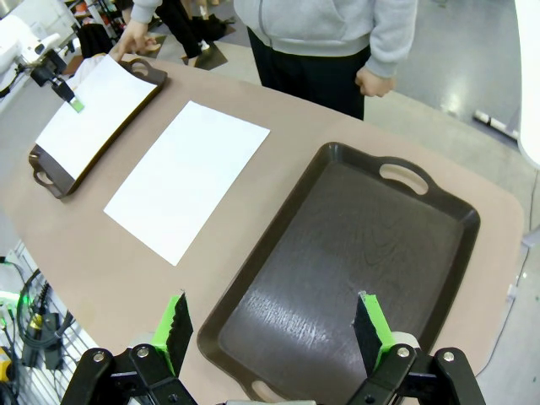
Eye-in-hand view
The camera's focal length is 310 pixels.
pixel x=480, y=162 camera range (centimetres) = 139.7
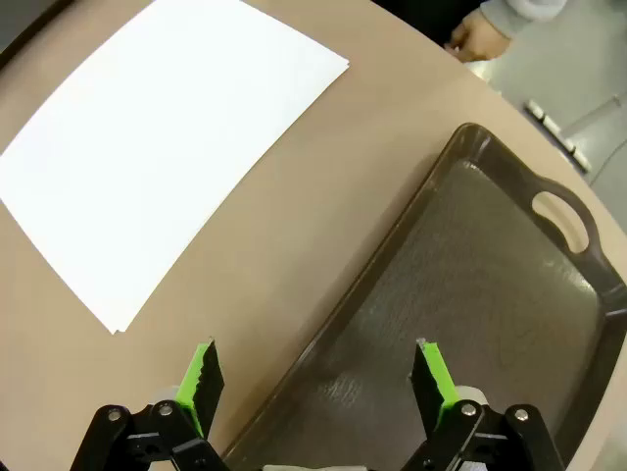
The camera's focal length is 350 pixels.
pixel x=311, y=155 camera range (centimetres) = 27.1
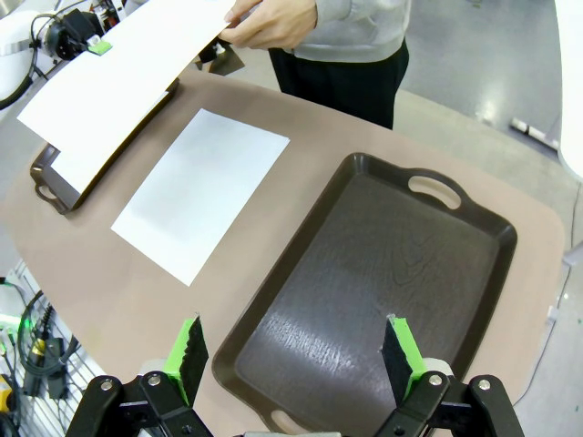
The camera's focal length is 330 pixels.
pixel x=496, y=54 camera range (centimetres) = 177.6
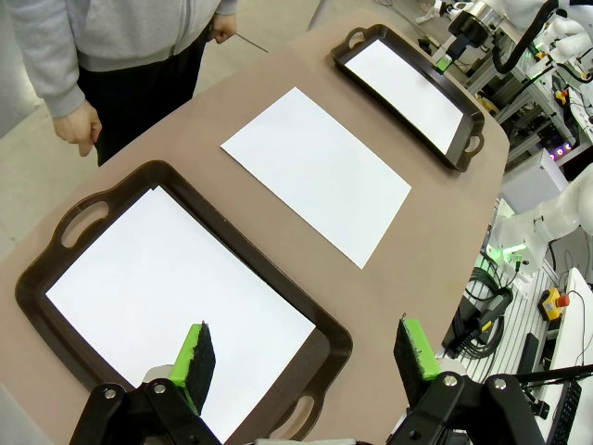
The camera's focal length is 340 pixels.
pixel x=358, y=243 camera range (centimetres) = 52.9
